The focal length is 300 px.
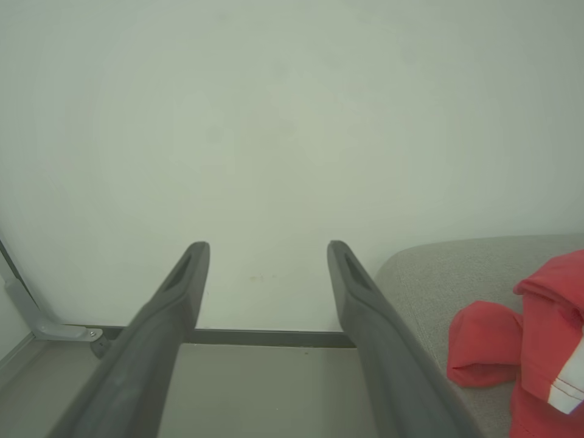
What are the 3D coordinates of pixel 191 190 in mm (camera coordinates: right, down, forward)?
(-202, -56, 594)

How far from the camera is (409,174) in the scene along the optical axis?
0.53 m

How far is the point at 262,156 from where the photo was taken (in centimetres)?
55.0

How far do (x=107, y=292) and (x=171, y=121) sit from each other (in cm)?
49.4

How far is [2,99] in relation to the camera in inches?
21.99

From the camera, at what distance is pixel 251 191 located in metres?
0.58

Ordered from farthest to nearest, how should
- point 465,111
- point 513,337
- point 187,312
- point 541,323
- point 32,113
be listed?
point 32,113, point 465,111, point 513,337, point 541,323, point 187,312

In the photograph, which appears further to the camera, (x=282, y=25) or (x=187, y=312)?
(x=282, y=25)

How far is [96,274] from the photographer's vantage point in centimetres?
71.9

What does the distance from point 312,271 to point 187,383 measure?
404 millimetres

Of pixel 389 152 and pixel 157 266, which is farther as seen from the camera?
pixel 157 266

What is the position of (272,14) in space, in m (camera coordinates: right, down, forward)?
(-0.029, -0.300, 0.457)

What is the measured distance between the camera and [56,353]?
0.78 m

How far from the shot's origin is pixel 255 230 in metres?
0.61

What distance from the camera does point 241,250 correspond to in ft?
2.10

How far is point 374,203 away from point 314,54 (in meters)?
0.26

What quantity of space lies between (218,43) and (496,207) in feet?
1.76

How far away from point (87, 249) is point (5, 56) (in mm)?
410

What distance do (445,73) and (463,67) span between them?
0.083 feet

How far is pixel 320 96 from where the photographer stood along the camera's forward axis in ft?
1.63

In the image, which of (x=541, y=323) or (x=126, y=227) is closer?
(x=541, y=323)

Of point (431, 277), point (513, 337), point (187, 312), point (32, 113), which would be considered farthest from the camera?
point (32, 113)

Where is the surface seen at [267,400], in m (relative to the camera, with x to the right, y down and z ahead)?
(-0.052, 0.393, 0.615)
